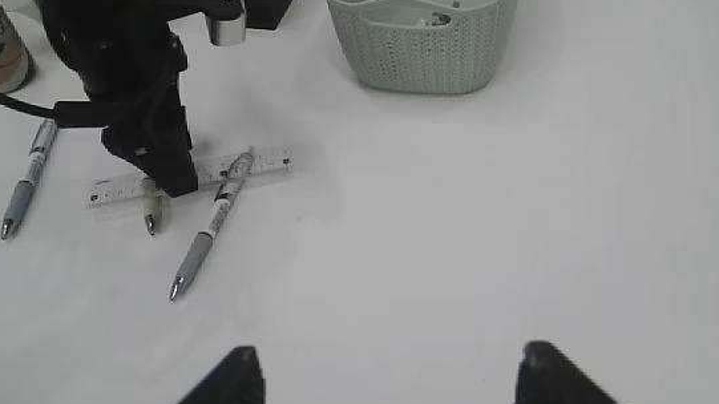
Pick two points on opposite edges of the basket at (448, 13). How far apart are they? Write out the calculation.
Actual size ≈ 14.4 cm
Edges: (331, 13), (513, 13)
Size in the image = 513 - 331 = 182 px
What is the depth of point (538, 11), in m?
0.63
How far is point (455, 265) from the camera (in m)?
0.45
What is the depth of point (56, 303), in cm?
46.4
